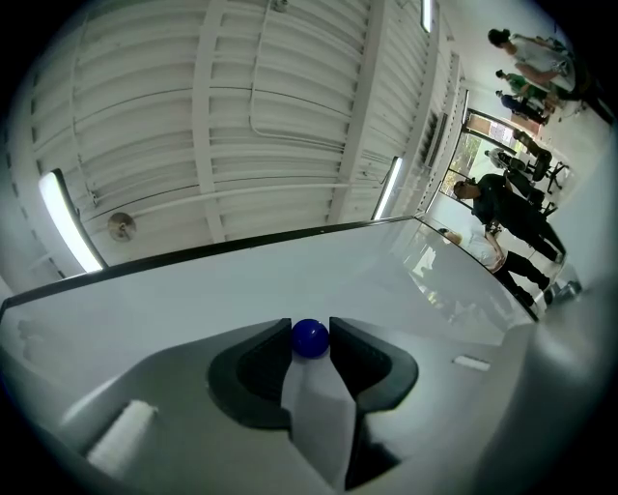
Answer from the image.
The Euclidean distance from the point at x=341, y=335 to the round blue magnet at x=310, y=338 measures 2.4 centimeters.
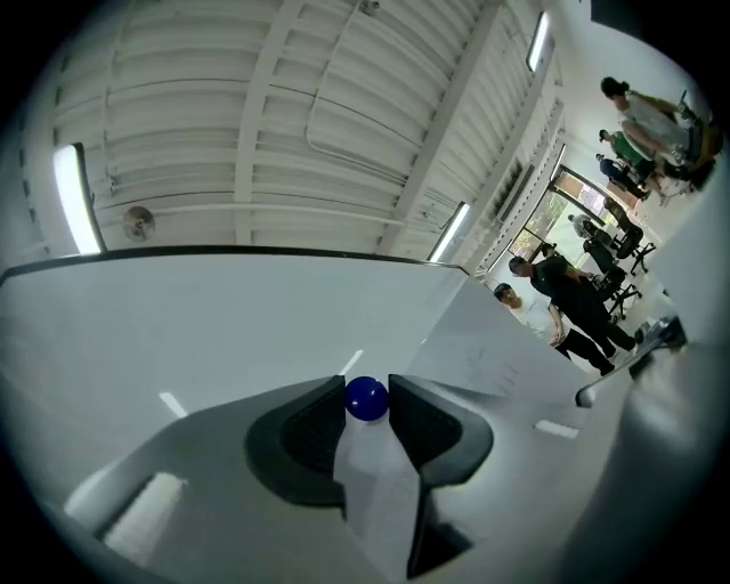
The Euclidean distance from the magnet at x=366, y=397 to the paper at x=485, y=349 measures 27.4 centimeters.
